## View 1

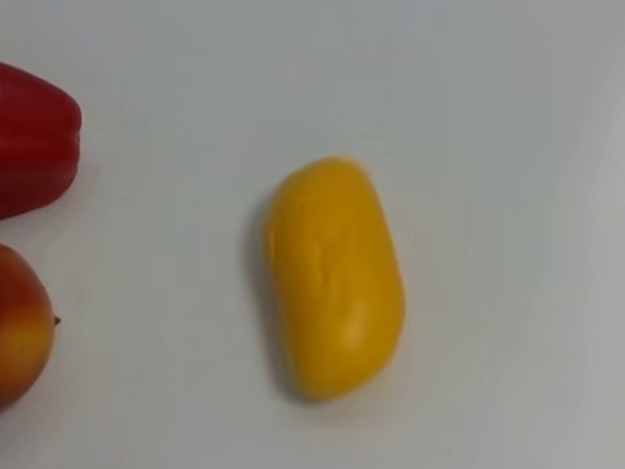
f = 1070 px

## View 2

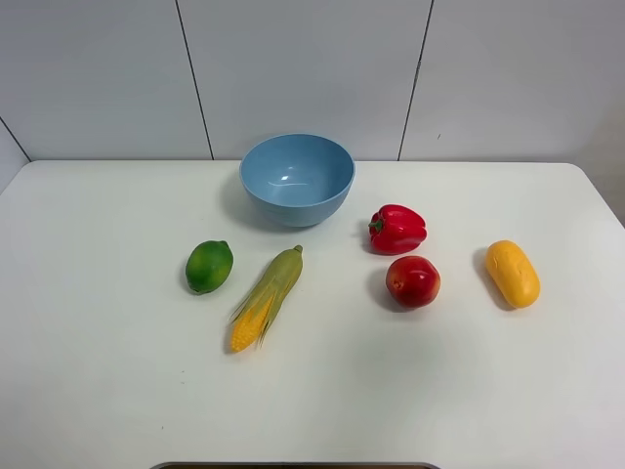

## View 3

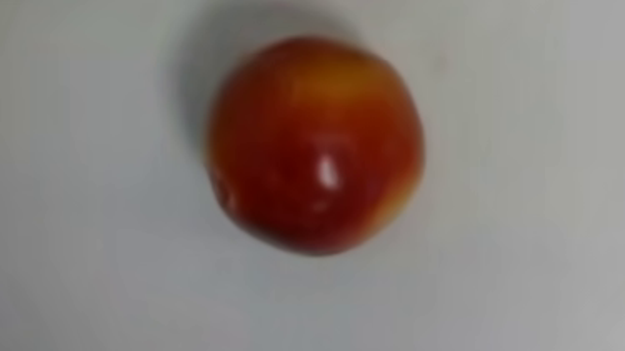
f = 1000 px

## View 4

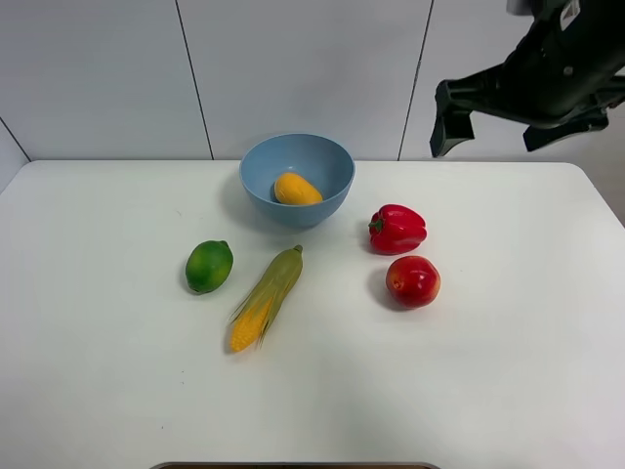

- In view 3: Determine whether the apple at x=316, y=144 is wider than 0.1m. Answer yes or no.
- No
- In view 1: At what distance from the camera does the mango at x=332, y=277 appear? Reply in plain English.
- 0.471m, roughly.
